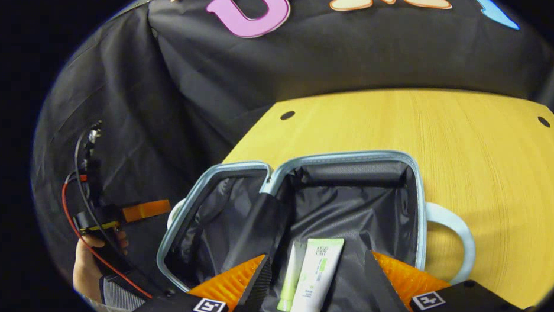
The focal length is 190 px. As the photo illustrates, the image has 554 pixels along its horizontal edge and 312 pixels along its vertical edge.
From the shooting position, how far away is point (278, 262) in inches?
9.67

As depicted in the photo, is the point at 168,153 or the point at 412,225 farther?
the point at 168,153

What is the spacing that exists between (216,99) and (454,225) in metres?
0.95

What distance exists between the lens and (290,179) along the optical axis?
335 mm

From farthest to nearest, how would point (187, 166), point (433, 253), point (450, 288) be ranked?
point (187, 166) → point (433, 253) → point (450, 288)

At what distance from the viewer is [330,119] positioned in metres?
0.53

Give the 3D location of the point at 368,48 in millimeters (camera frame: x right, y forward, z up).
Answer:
(246, 437, 382)

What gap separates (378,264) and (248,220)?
0.20m

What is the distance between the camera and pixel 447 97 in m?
0.38

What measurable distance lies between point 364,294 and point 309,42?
2.292 ft

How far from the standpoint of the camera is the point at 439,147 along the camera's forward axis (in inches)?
11.26

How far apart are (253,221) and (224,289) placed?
0.585ft

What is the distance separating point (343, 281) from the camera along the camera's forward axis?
0.613 feet

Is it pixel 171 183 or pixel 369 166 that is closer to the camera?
pixel 369 166

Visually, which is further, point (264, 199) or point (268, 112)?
point (268, 112)

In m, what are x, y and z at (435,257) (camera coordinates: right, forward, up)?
(0.213, 0.155, -0.157)

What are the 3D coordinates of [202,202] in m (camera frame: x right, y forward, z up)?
(-0.179, 0.410, -0.115)

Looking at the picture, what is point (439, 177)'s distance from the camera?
0.24 meters

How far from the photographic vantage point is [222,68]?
0.70 metres

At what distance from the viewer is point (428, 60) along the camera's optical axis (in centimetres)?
35.9

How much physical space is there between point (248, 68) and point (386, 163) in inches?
25.36

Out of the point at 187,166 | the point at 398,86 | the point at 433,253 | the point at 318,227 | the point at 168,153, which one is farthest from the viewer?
the point at 187,166

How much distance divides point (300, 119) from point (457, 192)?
1.638 feet
